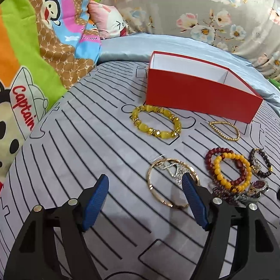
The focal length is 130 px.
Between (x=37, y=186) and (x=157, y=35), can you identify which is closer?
(x=37, y=186)

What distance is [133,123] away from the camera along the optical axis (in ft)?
0.62

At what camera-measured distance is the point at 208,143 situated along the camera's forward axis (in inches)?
6.77

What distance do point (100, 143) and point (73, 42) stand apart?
42.7cm

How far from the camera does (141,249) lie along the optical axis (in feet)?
0.28

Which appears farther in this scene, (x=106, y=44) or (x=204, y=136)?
(x=106, y=44)

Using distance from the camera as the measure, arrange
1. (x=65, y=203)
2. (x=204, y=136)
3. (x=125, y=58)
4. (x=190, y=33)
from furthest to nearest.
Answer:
(x=190, y=33) > (x=125, y=58) > (x=204, y=136) > (x=65, y=203)

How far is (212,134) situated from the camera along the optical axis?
0.602 feet

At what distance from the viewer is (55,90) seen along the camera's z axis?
23.6 centimetres

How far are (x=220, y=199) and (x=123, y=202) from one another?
3.43 inches

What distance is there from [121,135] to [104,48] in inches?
17.84

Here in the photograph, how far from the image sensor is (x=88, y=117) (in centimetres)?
19.2

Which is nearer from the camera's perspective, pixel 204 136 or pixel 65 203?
pixel 65 203

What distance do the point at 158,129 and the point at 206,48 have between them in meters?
1.06

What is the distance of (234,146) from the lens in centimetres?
17.0

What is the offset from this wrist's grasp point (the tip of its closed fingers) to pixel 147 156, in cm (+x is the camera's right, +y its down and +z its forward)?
(0.5, -1.5, 2.4)

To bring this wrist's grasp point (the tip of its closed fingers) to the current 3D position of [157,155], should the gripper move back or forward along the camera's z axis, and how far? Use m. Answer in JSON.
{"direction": "forward", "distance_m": 0.025}

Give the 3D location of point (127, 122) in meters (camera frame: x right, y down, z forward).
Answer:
(-0.019, -0.026, 0.190)

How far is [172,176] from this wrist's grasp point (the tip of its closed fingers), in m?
0.03

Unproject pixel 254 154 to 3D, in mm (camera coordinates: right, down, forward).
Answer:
(188, 24, 158)

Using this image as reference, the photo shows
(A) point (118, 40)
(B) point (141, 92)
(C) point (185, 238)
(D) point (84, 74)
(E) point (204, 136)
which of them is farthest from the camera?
(A) point (118, 40)

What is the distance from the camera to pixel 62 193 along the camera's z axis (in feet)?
0.38

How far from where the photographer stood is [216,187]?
12.0 centimetres

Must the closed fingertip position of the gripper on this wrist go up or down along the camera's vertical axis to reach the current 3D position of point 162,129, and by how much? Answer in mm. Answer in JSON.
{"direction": "up", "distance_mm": 50}

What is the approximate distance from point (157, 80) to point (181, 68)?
192mm

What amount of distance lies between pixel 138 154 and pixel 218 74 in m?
0.34

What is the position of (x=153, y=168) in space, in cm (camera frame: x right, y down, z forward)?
(1.5, 3.2, 14.5)
